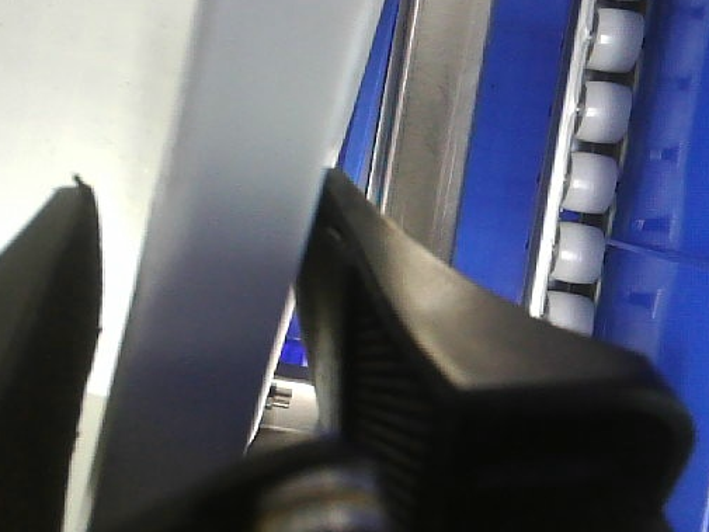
Question: What's the z-distance of point (515, 298) from the camera? Reply in plain English.
Answer: Somewhere near 0.369m.

Question: Point (379, 326) and point (115, 378): distance? Reply in plain English.
Answer: Around 0.035m, point to point.

Question: What depth does the camera see point (10, 364) at? Reply in plain English.
Answer: It's 0.069m away.

Question: What's the spatial distance between point (668, 313) and point (444, 34)? Reply in plain English.
Answer: Roughly 0.137m in a straight line.

Question: I want to know how far point (115, 378) is from the camera. Reply in plain English.
Answer: It's about 0.087m away.

